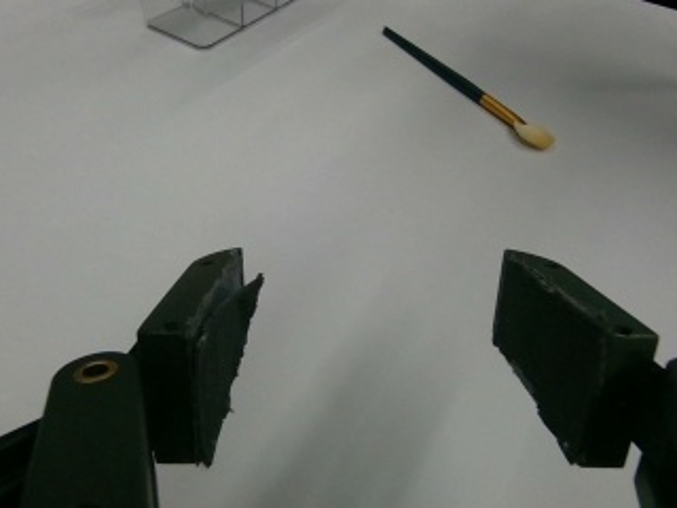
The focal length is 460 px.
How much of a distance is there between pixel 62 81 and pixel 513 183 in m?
0.281

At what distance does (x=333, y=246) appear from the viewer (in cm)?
22.3

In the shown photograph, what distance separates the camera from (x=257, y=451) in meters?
0.162

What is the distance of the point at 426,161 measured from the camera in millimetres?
269

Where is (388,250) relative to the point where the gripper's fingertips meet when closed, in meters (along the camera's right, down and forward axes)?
(0.016, -0.009, 0.112)

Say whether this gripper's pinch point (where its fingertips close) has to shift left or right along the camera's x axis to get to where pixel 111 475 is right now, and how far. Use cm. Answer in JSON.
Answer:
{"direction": "left", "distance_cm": 3.3}

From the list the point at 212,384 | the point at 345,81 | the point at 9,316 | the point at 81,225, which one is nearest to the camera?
the point at 212,384

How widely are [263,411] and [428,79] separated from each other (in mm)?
254

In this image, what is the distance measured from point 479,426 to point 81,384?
152 millimetres

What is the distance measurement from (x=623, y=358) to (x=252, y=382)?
0.452 ft

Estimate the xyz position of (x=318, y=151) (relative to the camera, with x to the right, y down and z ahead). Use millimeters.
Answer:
(-12, -59, 265)

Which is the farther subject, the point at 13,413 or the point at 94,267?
the point at 94,267

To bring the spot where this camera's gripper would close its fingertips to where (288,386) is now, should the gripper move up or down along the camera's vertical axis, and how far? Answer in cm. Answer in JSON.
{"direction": "down", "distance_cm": 4.4}

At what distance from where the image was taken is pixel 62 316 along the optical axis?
0.612 feet

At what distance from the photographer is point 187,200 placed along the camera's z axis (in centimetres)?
23.2

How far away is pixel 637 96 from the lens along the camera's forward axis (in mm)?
338

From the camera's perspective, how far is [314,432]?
16.9cm

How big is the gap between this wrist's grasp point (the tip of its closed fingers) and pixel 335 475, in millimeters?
85

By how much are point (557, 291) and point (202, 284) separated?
0.064m

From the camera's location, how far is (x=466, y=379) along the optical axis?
0.188 m

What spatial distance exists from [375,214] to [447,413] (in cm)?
10.5

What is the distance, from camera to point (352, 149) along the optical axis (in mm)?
269

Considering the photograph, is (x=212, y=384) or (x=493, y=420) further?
(x=493, y=420)

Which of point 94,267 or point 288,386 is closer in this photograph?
point 288,386

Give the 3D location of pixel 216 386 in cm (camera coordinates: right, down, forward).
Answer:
(-2.1, 2.3, 8.0)

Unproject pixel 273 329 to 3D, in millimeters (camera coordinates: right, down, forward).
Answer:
(-27, 32, 193)

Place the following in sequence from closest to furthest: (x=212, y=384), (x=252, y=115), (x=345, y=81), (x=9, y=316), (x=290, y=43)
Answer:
(x=212, y=384) → (x=9, y=316) → (x=252, y=115) → (x=345, y=81) → (x=290, y=43)
